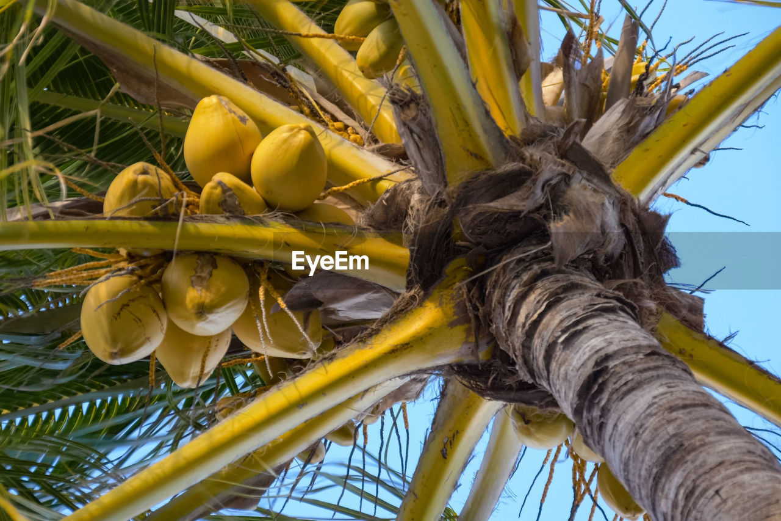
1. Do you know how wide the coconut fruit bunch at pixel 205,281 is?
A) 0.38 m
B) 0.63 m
B
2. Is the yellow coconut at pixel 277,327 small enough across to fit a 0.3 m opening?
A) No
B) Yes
B
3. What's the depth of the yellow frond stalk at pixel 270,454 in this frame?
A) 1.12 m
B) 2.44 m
B
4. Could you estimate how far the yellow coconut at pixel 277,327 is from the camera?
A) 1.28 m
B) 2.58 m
B
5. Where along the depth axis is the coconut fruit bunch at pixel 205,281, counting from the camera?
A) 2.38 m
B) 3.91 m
A
